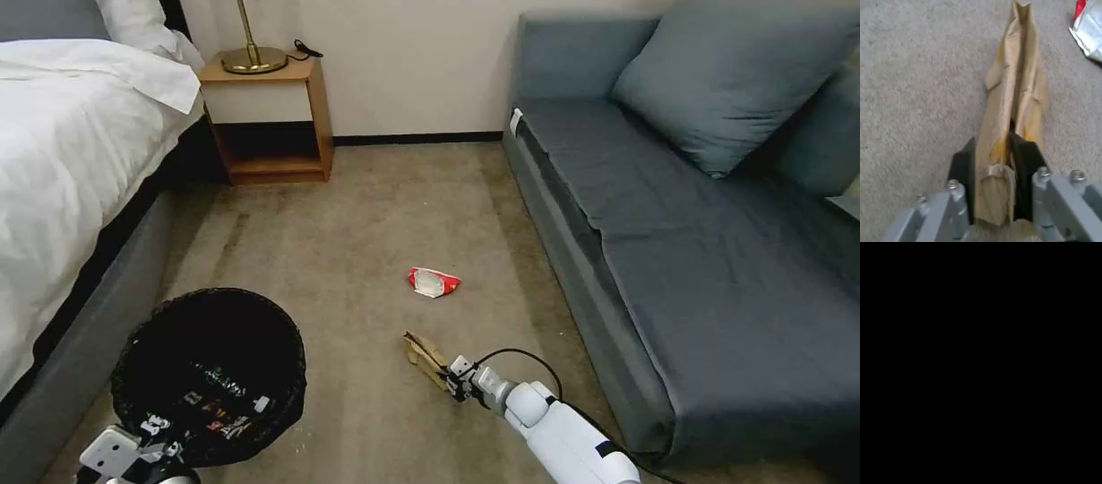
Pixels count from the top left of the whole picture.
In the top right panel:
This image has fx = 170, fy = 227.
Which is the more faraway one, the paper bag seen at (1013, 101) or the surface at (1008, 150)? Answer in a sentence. That's the paper bag seen at (1013, 101).
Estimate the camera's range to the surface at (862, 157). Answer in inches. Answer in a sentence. The depth is 5.4 inches.
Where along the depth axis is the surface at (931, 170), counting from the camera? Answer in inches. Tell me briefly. 5.7 inches from the camera.
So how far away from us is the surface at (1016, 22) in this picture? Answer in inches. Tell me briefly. Somewhere near 6.5 inches.
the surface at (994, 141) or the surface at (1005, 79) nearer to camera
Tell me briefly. the surface at (994, 141)
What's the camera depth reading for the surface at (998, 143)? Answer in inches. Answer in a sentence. The camera is 4.8 inches from the surface at (998, 143).
